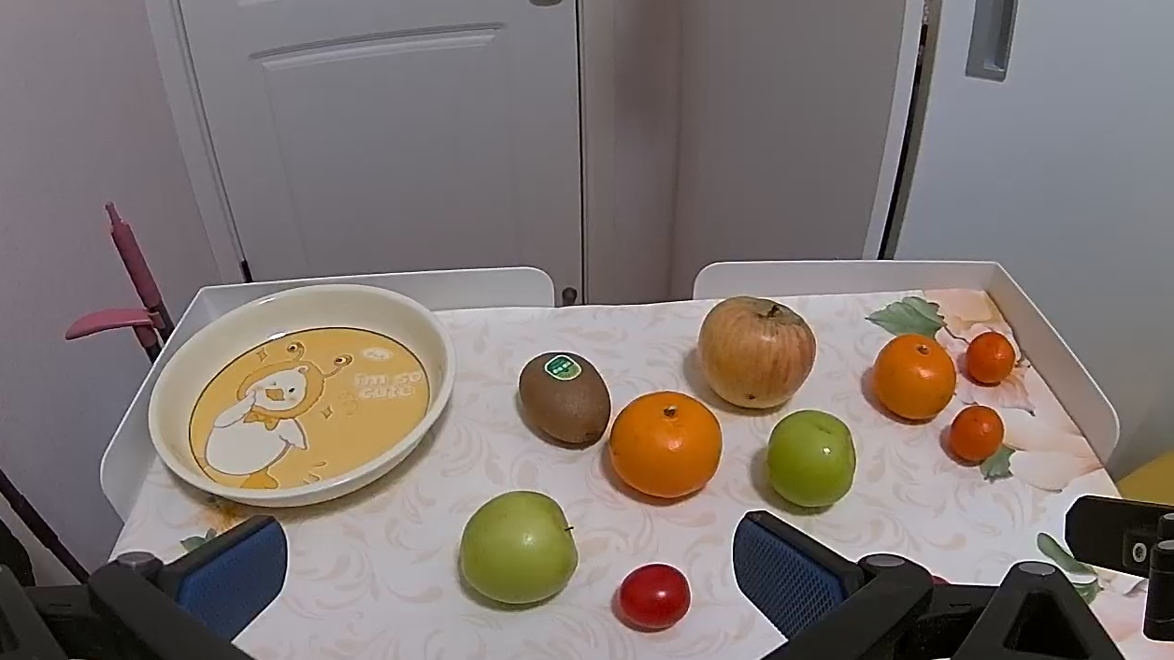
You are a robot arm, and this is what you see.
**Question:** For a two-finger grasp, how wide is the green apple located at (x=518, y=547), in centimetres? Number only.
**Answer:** 5.5

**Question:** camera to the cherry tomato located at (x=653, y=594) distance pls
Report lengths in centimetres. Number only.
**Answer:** 30.5

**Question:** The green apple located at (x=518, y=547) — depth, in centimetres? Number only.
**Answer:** 30.9

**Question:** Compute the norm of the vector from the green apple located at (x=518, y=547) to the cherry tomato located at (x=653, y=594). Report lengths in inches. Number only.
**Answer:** 2.6

